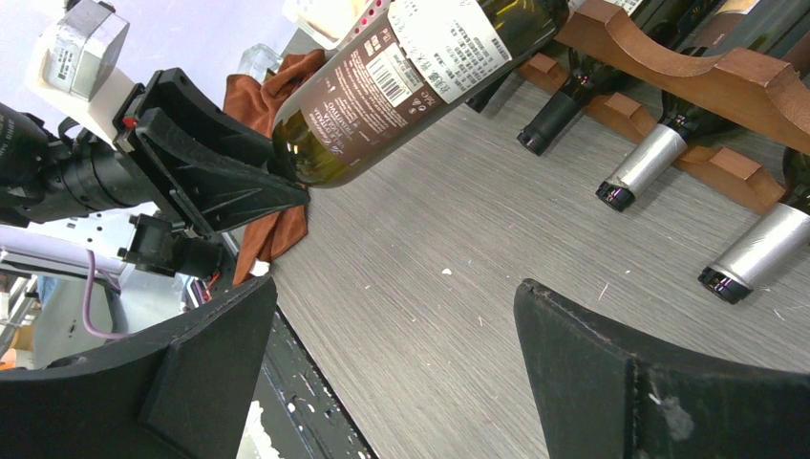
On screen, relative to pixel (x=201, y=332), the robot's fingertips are higher.
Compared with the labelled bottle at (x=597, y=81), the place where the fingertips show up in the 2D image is lower.
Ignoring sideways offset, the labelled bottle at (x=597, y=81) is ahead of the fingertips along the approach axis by 25 centimetres.
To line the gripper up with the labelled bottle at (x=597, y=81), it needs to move 18 centimetres to the right.
